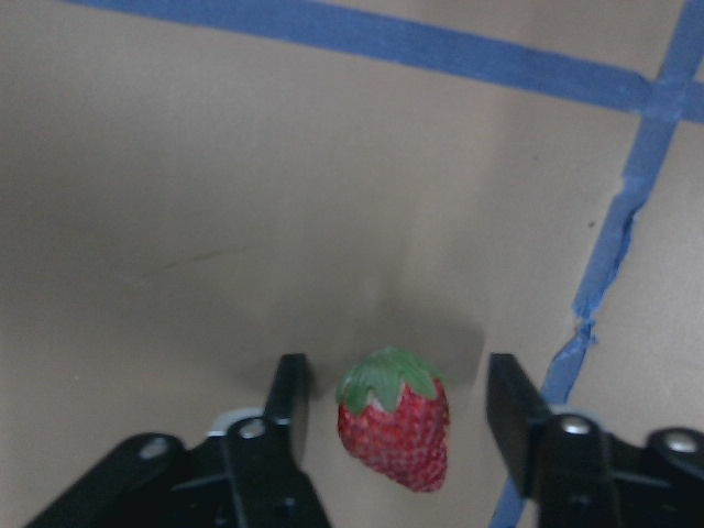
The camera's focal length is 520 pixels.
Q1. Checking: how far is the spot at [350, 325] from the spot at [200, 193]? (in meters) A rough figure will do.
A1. 0.05 m.

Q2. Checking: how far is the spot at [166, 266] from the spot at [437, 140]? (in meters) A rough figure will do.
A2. 0.08 m.

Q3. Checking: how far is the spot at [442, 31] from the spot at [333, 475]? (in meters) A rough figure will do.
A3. 0.14 m.

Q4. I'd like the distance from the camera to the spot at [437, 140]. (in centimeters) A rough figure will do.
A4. 13 cm.

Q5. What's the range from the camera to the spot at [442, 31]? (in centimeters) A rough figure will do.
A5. 12 cm.

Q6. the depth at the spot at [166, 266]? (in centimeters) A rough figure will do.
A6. 14 cm.

